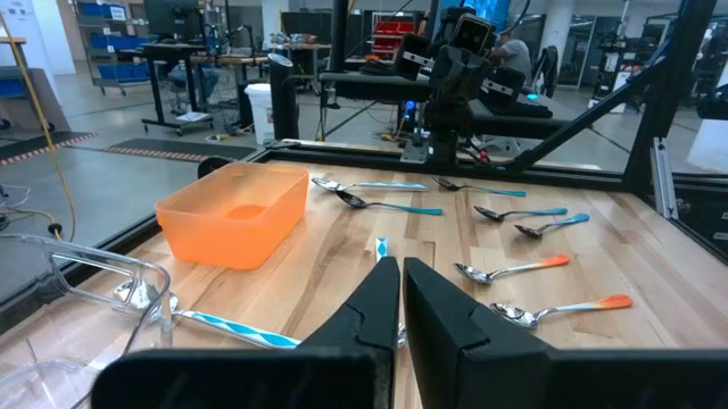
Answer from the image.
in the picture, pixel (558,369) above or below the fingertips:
below
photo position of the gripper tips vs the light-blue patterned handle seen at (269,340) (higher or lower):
higher
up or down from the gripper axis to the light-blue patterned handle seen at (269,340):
down
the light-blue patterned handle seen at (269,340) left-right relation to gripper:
left
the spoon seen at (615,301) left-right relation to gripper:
right
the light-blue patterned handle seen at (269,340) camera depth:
12 in
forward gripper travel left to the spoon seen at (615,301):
9 in
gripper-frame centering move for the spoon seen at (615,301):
10 in to the right, 7 in down
